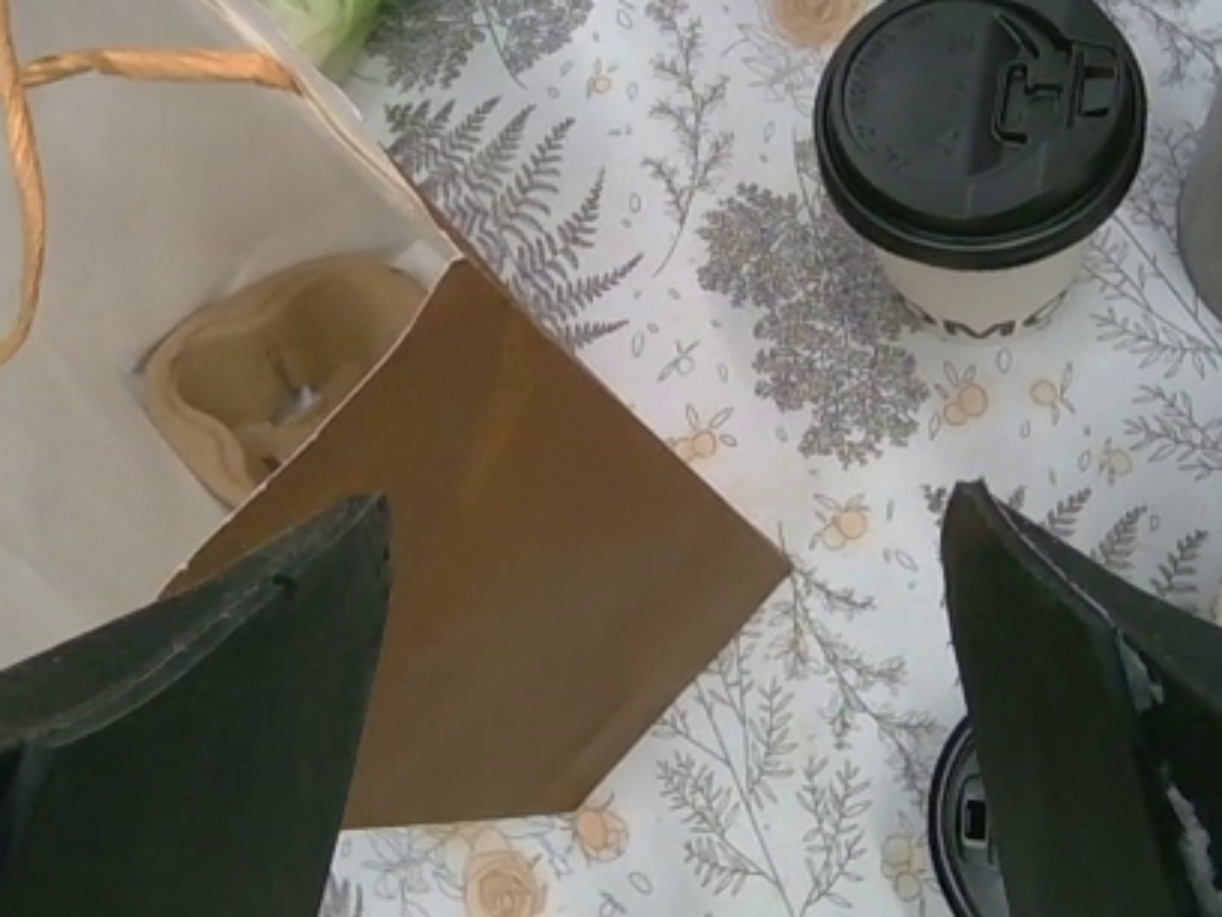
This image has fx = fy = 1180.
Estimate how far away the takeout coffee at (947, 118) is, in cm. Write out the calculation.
Physical size ≈ 8.6 cm
Edges: (839, 47), (1101, 221)
Apparent size = √((1101 − 839)² + (221 − 47)²) = 315 px
Depth = focal length × physical size ÷ apparent size = 1180 × 8.6 ÷ 315 = 32.2 cm
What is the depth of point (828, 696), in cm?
38.9
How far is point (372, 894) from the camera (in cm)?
40.5
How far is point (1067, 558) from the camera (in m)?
0.120
